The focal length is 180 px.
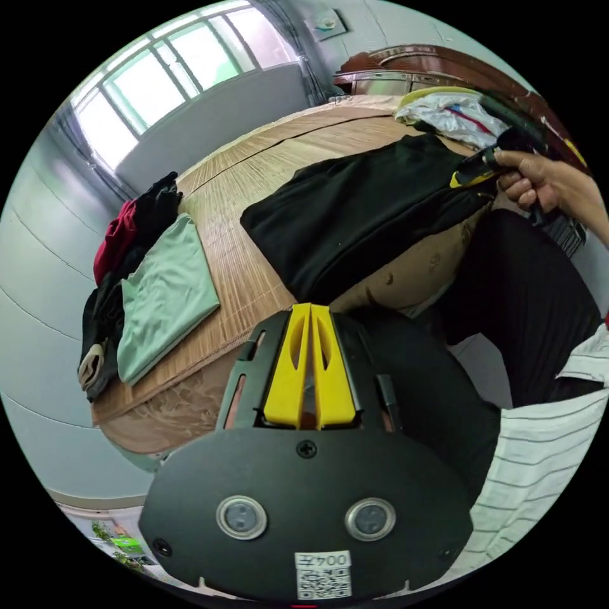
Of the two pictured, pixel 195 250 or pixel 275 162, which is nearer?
pixel 195 250

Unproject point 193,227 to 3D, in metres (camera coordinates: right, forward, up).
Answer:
(-0.354, 0.463, 0.261)

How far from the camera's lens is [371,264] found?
23.5 centimetres

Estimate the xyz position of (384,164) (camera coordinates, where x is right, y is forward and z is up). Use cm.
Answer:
(17.7, 30.0, 32.8)

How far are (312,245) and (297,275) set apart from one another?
0.05 metres

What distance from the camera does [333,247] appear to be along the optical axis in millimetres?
236

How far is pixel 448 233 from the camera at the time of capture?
24.8 cm

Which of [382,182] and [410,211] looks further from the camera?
[382,182]

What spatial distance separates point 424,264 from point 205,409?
0.52m

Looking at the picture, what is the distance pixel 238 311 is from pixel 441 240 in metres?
0.38

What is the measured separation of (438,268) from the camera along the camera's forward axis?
0.30m

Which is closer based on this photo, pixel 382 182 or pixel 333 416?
pixel 333 416

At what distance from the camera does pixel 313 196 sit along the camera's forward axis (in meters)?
0.30

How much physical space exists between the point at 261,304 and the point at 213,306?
97 millimetres

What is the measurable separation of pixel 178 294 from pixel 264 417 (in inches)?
16.07

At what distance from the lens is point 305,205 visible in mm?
290

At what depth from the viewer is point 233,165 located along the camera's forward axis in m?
0.68

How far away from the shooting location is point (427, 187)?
24.0 cm

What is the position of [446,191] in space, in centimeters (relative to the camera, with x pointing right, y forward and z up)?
(25.7, 22.4, 21.8)

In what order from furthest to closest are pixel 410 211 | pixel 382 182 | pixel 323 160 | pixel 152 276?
pixel 152 276, pixel 323 160, pixel 382 182, pixel 410 211

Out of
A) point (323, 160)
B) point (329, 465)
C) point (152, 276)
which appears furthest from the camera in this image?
point (152, 276)

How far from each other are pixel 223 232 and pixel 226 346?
0.30m

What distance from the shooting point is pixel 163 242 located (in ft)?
1.59
